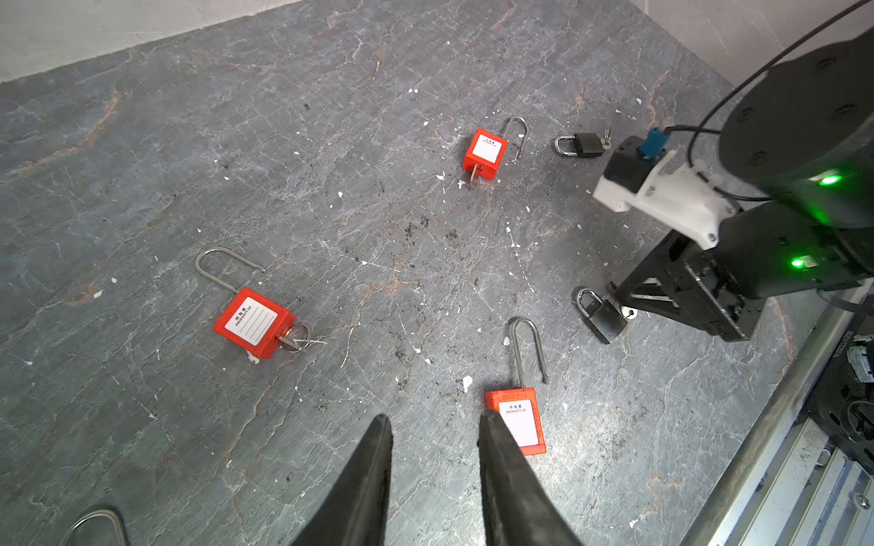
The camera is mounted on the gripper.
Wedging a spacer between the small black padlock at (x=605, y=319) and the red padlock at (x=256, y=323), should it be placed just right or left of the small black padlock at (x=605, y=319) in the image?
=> Left
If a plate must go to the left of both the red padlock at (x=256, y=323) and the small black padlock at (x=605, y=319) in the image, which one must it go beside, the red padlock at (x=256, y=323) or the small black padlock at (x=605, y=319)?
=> The red padlock
